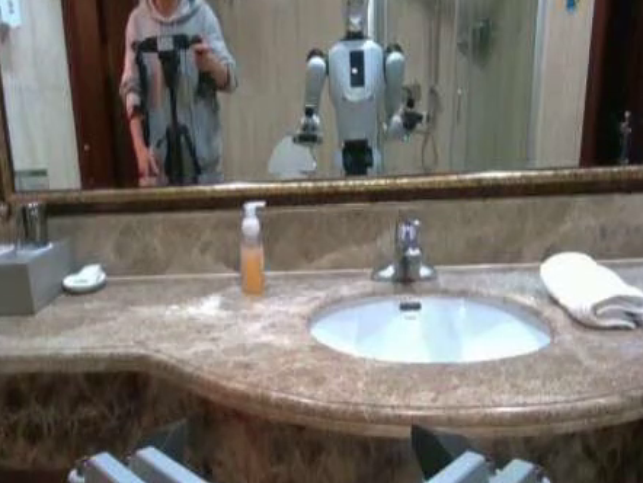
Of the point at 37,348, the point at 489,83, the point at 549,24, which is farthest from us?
the point at 489,83

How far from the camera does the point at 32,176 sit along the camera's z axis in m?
1.155

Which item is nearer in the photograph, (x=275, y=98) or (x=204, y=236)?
(x=204, y=236)

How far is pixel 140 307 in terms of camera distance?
3.342ft

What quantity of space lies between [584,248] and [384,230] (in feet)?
1.588

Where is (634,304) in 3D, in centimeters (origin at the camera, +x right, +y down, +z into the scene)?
(55.3, 8.7, 88.8)

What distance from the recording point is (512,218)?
3.951ft

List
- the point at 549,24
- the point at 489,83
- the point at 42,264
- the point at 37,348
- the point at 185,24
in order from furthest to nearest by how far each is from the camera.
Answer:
the point at 489,83, the point at 549,24, the point at 185,24, the point at 42,264, the point at 37,348

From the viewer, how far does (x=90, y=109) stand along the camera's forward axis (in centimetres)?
221.4

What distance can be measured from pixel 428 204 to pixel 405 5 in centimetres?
259.7

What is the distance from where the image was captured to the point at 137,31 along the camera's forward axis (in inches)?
83.27

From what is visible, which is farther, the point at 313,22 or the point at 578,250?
the point at 313,22

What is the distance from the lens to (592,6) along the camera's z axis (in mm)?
2365

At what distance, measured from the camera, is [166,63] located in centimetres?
206.2

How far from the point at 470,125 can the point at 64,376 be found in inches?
126.14

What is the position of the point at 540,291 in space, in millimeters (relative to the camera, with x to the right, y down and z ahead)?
(467, 83, 1059)

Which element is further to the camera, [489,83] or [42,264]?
[489,83]

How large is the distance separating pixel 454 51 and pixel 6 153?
10.031 feet

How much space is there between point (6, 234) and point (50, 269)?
18.4cm

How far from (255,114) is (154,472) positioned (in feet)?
11.407

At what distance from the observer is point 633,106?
2.176 metres

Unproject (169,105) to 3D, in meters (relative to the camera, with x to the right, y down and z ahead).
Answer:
(-0.697, -0.464, 2.114)

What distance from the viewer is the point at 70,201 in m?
1.163
